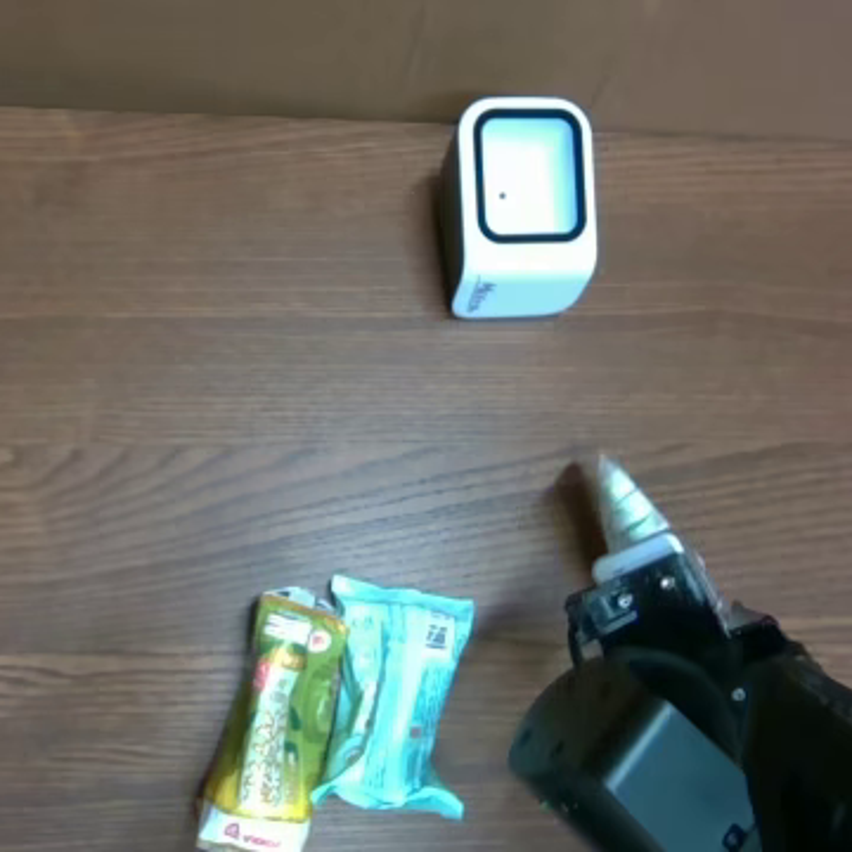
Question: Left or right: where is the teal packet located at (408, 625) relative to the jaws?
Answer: Right.

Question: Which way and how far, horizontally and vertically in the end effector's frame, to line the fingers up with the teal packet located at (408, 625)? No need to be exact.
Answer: 0.04 m right and 0.23 m down.

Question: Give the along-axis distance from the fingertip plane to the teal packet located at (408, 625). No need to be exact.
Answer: 0.28 m.

